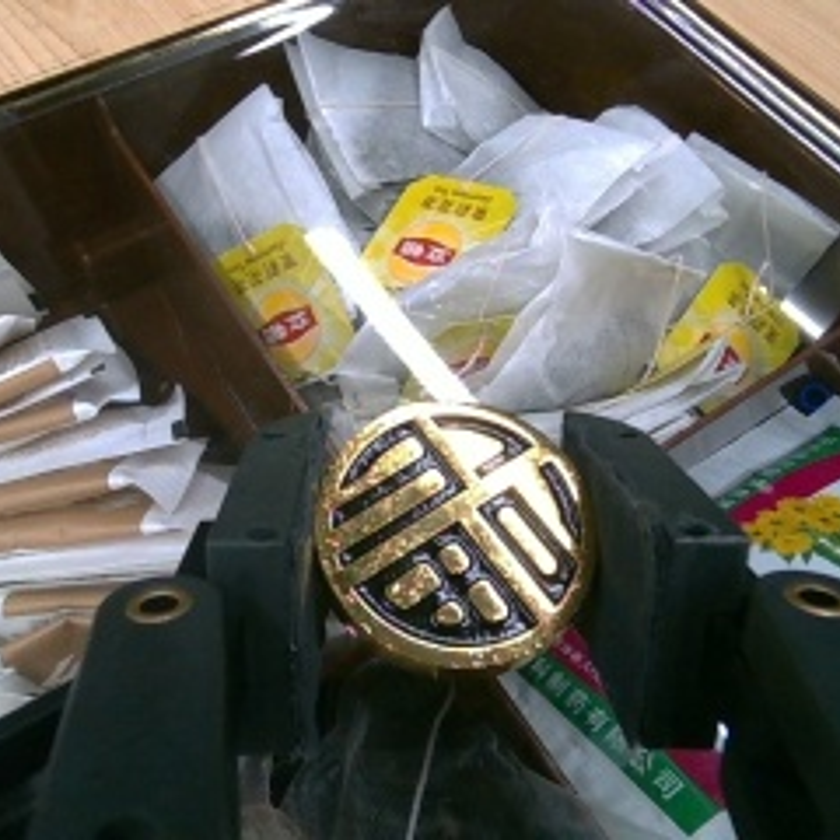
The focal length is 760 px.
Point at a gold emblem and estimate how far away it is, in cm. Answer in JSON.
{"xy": [449, 530], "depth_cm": 8.6}
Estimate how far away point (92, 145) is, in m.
0.16
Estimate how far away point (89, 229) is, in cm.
17.9
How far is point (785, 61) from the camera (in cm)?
26.3
